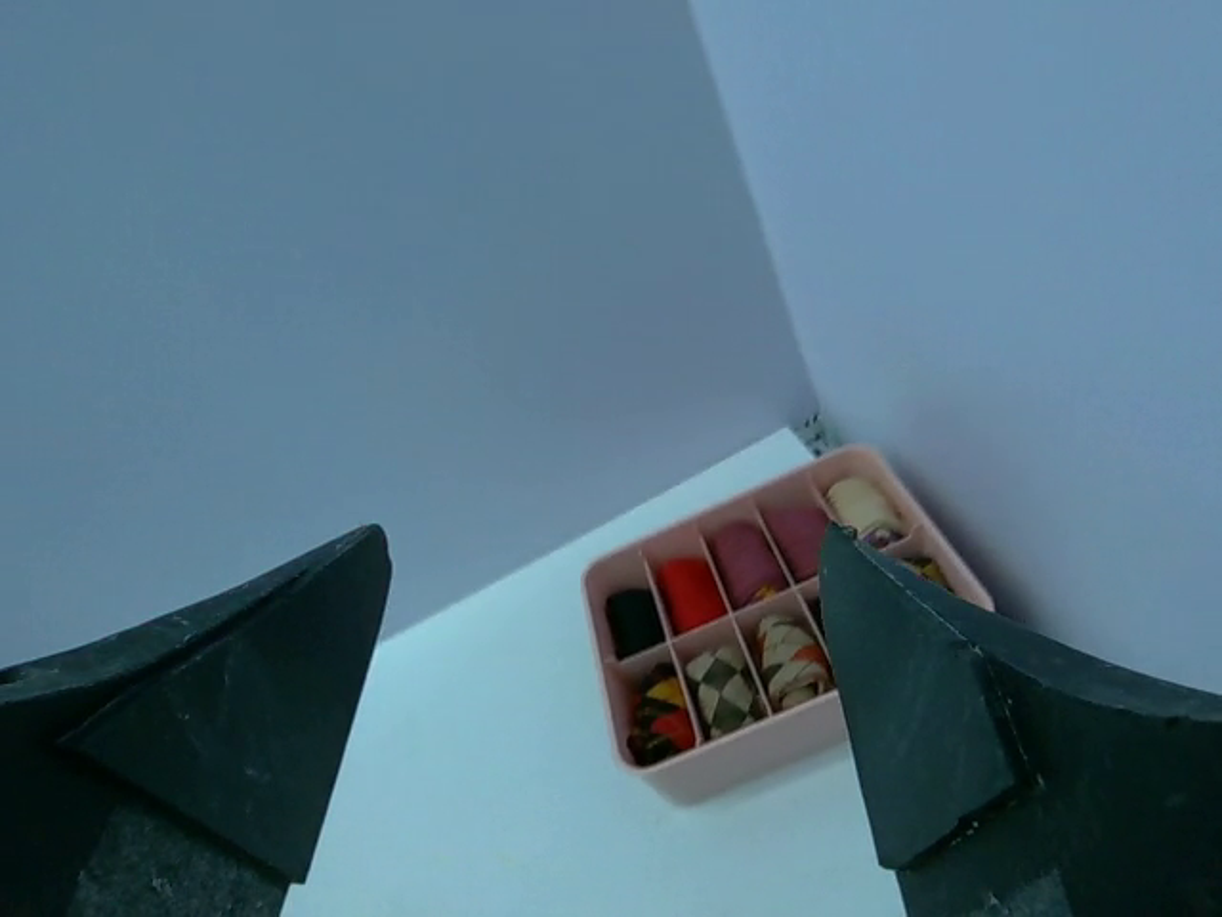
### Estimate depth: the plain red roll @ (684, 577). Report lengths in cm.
I'd estimate 71.6 cm.

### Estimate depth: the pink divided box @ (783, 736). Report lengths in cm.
I'd estimate 57.1 cm.

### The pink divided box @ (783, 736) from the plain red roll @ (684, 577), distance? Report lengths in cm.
Around 18.6 cm.

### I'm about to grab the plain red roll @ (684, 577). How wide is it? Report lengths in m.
My estimate is 0.051 m.

